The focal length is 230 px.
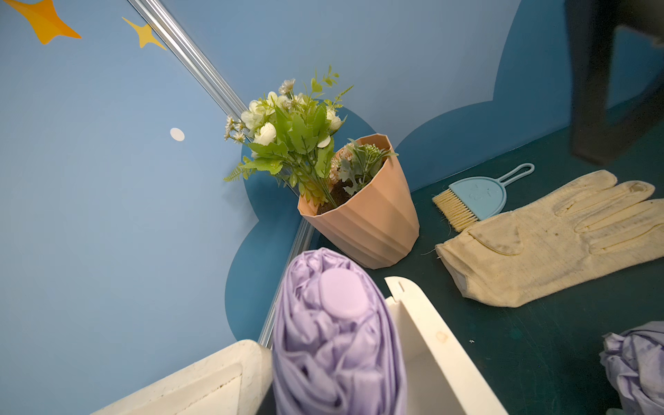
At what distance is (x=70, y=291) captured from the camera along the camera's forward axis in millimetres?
271

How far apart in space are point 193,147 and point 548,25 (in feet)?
2.069

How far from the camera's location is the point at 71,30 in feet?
1.129

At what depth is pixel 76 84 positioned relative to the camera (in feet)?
1.087

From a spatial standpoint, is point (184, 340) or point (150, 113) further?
point (150, 113)

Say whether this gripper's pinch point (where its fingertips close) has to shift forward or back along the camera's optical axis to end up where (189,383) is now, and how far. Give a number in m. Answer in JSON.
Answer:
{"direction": "forward", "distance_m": 0.072}

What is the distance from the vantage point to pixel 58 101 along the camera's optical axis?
31.1 centimetres

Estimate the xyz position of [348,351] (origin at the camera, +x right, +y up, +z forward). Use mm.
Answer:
(7, -39, 77)

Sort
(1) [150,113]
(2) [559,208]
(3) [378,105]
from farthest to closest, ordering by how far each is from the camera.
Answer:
(3) [378,105], (1) [150,113], (2) [559,208]

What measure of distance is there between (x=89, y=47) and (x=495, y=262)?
2.231ft

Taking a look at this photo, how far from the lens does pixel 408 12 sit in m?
0.387

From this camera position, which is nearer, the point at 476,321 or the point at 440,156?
the point at 476,321

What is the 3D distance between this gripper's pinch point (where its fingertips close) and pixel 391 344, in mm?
27

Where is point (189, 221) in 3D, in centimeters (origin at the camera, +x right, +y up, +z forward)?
(-23.7, 0.7, 39.8)

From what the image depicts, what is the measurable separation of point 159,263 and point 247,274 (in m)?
0.147

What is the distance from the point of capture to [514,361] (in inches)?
10.46

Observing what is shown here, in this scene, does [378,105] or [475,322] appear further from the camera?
[378,105]

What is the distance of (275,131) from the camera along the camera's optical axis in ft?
1.142

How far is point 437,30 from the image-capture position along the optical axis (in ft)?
1.300

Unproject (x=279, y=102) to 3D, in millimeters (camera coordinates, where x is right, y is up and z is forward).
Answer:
(-74, 176, 356)

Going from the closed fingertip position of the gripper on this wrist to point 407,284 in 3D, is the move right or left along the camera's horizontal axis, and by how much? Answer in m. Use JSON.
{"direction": "right", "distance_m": 0.052}

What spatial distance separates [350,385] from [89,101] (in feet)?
1.609

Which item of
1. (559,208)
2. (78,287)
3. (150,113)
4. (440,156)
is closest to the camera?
(78,287)

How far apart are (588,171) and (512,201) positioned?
9.9 cm

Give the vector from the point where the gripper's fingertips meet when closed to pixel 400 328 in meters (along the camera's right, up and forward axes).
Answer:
(0.047, -0.012, 0.055)

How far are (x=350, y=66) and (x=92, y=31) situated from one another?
423mm

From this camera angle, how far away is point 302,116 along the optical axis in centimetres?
35.0
